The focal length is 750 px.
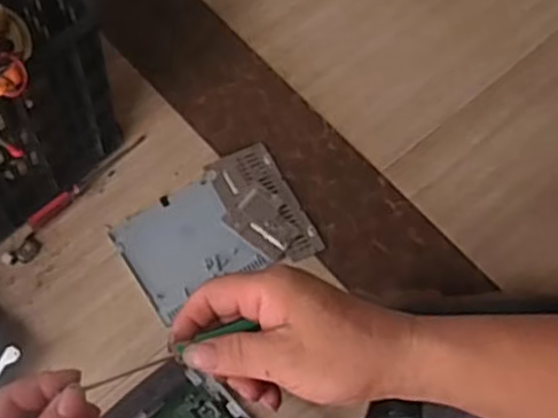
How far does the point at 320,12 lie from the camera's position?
116.4 centimetres

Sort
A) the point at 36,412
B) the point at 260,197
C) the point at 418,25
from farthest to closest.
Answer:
the point at 418,25, the point at 260,197, the point at 36,412

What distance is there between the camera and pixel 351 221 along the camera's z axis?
1022 millimetres

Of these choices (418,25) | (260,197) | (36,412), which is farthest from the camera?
(418,25)

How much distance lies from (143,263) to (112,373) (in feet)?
0.487

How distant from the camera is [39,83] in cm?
81.3

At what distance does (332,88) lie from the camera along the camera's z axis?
43.63 inches

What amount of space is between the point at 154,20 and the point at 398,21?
0.370 meters

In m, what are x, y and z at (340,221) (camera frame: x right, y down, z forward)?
(0.079, 0.018, 1.021)

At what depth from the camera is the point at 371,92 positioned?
1.112 metres

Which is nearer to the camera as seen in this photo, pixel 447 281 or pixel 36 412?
pixel 36 412

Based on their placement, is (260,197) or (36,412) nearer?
(36,412)

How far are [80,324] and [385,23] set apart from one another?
643 millimetres

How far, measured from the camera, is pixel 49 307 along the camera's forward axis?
3.060 feet

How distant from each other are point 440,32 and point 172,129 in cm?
43.7

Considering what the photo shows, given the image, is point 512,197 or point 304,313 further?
point 512,197

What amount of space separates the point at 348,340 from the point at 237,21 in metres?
0.827

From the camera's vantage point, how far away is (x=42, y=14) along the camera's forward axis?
36.56 inches

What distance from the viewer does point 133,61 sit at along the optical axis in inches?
42.50

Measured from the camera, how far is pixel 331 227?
1016 mm

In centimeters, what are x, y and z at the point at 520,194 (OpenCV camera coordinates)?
(32.4, -1.8, 107.4)

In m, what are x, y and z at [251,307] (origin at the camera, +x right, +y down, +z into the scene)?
(-0.016, 0.055, 0.415)

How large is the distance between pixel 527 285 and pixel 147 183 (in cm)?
52.2
